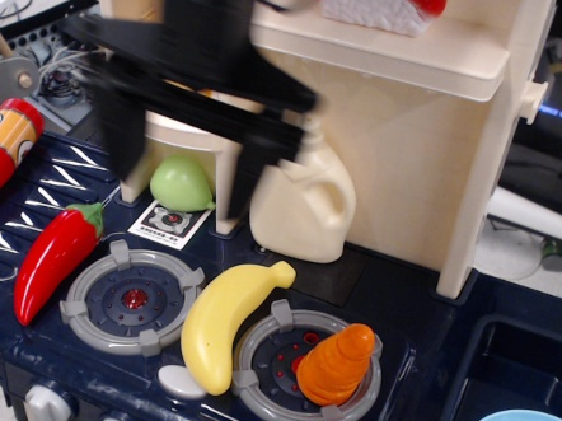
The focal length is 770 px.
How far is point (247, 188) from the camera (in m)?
0.330
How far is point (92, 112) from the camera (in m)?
0.329
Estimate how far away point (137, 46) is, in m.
0.310
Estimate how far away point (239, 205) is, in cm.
33.9
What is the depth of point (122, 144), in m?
0.348
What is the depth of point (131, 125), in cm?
35.1
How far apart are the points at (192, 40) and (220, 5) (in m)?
0.019
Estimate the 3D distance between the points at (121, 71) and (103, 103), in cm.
1.6
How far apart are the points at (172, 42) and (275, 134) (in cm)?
5.4
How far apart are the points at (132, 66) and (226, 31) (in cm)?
6.2
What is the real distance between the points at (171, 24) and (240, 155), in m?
0.059
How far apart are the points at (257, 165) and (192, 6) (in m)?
0.069
